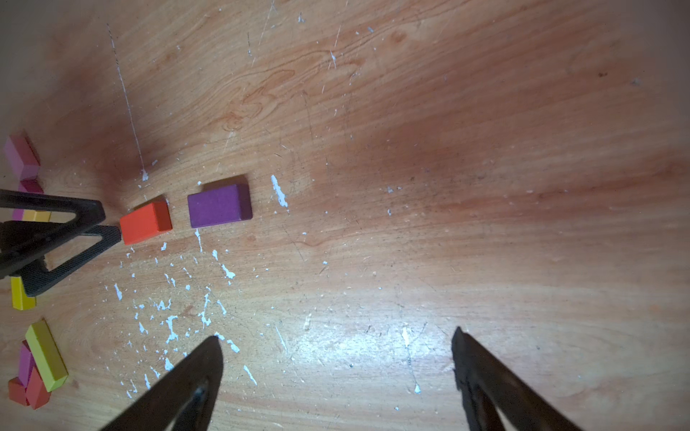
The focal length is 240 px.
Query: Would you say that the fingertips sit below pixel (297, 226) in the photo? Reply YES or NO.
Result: YES.
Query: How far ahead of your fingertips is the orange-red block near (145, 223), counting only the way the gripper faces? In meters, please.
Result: 0.153 m ahead.
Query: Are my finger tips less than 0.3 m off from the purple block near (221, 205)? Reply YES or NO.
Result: YES
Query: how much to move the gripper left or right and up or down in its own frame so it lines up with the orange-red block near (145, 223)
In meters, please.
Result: You'd move 0.200 m left and 0.034 m down.
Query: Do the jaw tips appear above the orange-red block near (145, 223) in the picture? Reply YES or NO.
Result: NO.
